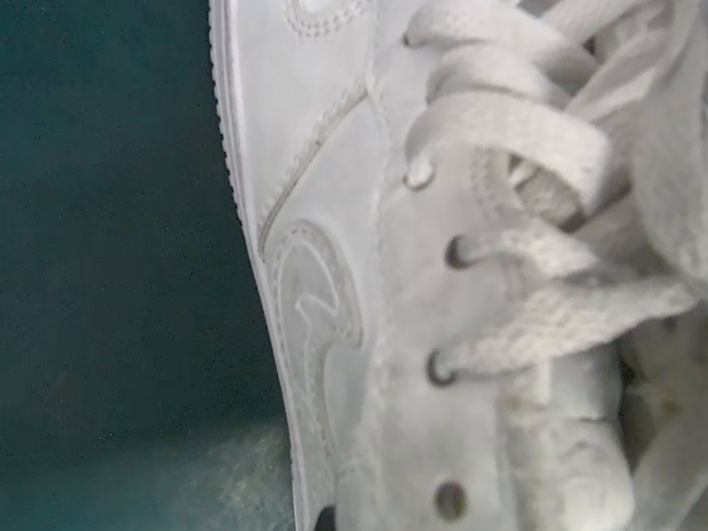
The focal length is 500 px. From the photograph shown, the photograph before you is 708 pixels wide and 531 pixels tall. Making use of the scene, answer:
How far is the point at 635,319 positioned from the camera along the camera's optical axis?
6.9 cm

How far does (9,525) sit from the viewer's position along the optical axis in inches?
5.54

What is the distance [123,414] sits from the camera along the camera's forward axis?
0.476ft

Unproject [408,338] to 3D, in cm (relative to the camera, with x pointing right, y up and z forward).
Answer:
(0.8, -1.0, 7.3)

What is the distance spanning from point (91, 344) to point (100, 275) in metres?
0.02

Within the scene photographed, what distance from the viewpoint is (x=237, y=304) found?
150mm

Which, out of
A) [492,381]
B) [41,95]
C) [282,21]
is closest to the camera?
[492,381]

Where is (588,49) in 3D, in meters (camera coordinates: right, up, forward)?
(0.042, 0.036, 0.089)

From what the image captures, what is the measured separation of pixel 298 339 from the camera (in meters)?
0.11

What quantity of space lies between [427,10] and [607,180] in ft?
0.14

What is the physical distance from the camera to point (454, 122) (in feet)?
0.26

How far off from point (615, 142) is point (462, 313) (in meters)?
0.04

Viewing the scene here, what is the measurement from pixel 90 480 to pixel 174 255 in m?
0.07

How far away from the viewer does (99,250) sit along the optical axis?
0.461ft

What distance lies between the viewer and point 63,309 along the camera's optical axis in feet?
0.46

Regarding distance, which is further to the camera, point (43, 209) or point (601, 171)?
point (43, 209)

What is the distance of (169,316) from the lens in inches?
5.75

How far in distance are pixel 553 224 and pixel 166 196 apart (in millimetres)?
107

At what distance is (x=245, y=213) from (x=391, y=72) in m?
0.05

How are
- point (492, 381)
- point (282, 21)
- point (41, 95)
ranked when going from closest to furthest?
point (492, 381) < point (282, 21) < point (41, 95)

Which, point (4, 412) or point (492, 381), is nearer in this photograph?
point (492, 381)

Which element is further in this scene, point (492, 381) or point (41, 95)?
point (41, 95)

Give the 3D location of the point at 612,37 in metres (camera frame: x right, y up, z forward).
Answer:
(0.045, 0.037, 0.086)
